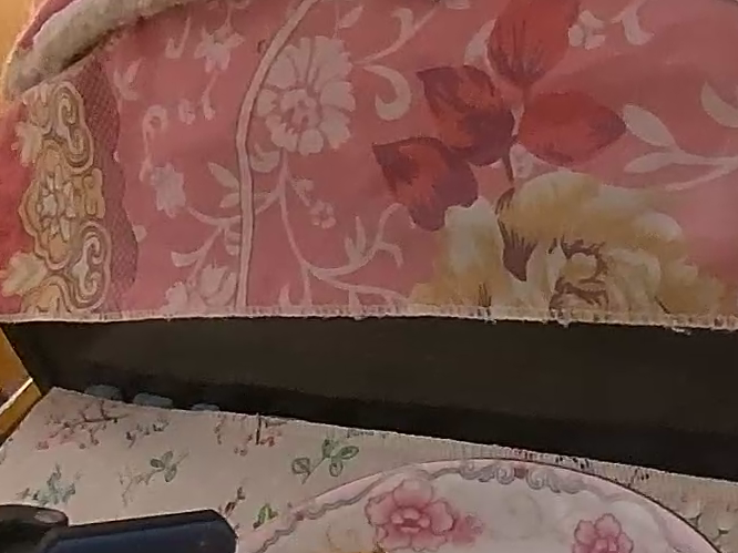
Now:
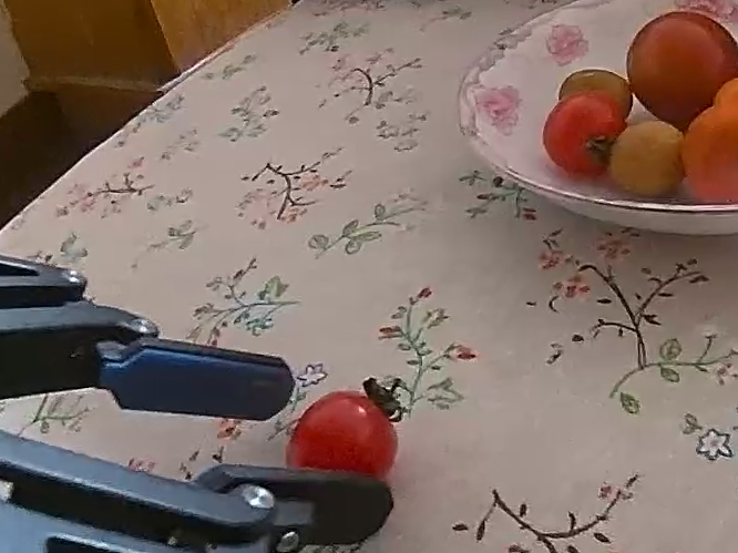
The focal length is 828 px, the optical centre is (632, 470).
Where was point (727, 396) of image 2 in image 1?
out of view
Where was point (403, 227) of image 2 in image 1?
out of view
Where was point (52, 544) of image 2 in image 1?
on the gripper
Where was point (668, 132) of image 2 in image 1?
out of view
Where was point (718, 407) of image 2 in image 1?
out of view
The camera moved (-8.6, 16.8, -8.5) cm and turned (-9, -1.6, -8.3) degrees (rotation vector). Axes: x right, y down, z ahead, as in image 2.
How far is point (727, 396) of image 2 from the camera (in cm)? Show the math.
Match in image 1: out of view, so can't triangulate
Depth by eye ≈ 21.4 cm
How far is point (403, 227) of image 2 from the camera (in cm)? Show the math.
Match in image 1: out of view, so can't triangulate
Depth by eye ≈ 27.5 cm
